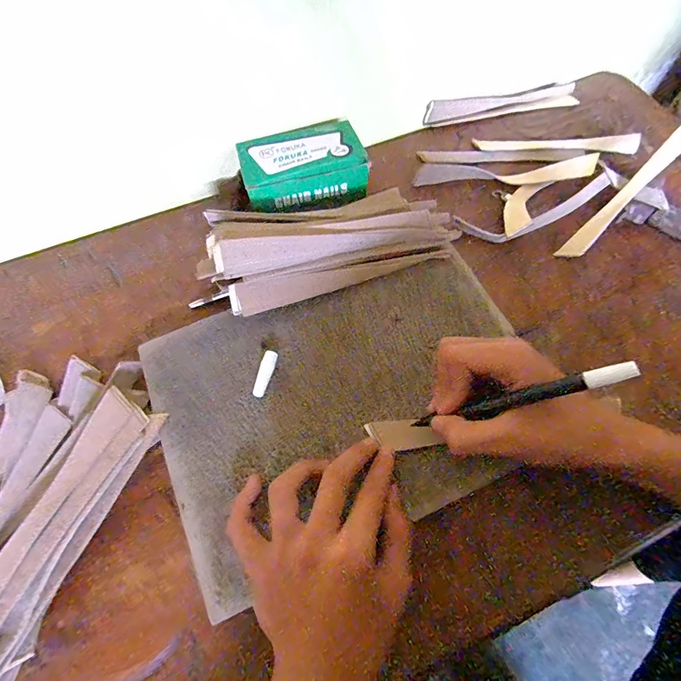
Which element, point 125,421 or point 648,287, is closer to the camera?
point 125,421

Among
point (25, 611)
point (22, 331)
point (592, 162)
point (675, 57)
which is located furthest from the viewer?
point (675, 57)

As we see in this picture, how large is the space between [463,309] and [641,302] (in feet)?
0.58

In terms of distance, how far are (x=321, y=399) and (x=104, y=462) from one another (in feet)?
0.53

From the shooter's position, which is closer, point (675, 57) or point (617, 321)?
point (617, 321)

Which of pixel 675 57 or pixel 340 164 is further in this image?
pixel 675 57

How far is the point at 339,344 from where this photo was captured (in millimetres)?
326

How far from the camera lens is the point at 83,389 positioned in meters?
0.32

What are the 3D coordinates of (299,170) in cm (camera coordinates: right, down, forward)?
(-4.0, -16.3, 37.5)

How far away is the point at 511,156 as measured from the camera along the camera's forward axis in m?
0.45

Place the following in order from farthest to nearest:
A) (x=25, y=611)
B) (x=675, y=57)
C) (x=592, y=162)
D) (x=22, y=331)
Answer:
(x=675, y=57) → (x=592, y=162) → (x=22, y=331) → (x=25, y=611)

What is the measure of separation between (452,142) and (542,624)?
0.69m

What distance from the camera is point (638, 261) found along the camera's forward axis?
38.1cm

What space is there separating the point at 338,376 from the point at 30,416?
24.5 centimetres

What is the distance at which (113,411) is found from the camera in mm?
294

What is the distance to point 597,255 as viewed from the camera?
38.9 cm

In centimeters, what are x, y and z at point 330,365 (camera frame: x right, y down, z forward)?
(-0.8, 2.1, 31.8)

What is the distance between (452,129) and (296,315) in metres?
0.31

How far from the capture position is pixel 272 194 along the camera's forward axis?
1.236ft

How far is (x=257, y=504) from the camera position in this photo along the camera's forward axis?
0.850 feet

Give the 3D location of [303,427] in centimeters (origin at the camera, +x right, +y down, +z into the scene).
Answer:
(-2.8, 6.6, 29.6)

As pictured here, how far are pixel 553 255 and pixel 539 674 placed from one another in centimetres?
58.7

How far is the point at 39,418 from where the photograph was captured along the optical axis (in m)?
0.31
